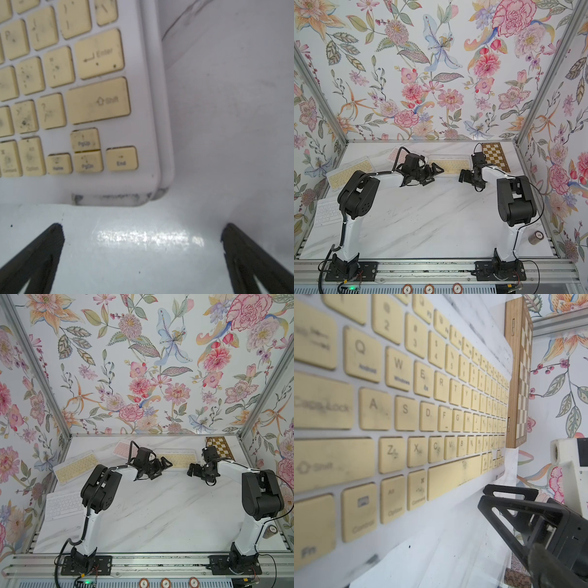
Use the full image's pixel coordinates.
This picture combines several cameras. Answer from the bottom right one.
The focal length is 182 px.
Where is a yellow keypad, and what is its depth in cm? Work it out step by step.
Location: (379, 412)
Opposite edges: (359, 408), (392, 409)
Span in pixels = sqrt((392 - 359)^2 + (409 - 408)^2) = 33 px
Real span: about 1.3 cm
Depth = focal length * real span / span in pixels = 182 * 1.3 / 33 = 7.2 cm
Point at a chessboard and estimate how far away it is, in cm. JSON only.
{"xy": [519, 378], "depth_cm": 32.3}
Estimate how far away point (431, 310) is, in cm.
8.7
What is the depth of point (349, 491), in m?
0.06
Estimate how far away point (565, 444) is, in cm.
20.5
